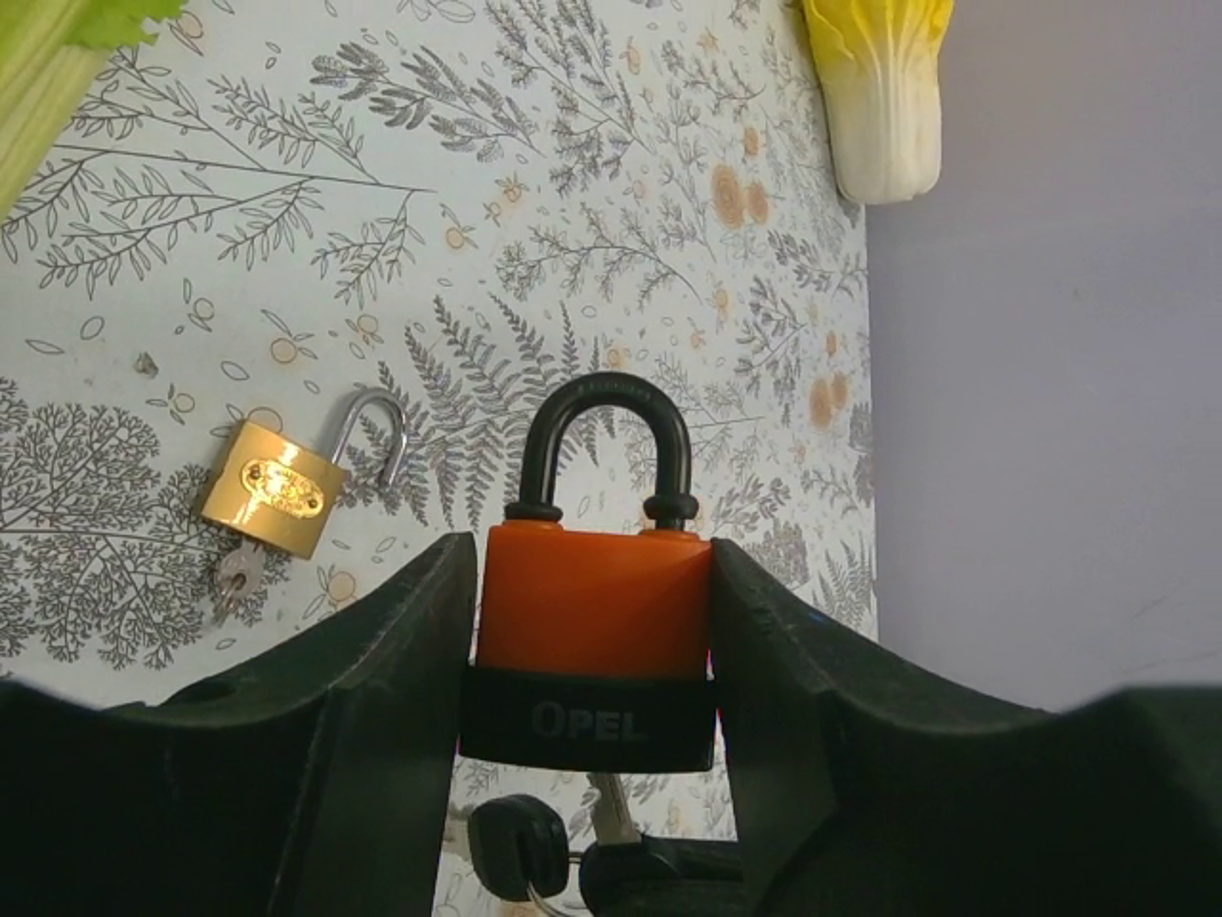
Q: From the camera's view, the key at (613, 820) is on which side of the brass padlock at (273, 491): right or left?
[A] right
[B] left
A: A
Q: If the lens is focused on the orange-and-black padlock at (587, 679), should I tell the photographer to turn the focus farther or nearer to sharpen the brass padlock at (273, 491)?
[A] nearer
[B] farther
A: B
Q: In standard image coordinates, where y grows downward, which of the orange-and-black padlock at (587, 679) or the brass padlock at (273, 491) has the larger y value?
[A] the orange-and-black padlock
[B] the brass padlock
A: A
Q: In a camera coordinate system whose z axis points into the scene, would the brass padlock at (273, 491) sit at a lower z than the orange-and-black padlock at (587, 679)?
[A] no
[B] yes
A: A
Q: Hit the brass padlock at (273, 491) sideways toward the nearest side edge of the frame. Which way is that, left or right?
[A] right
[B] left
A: B
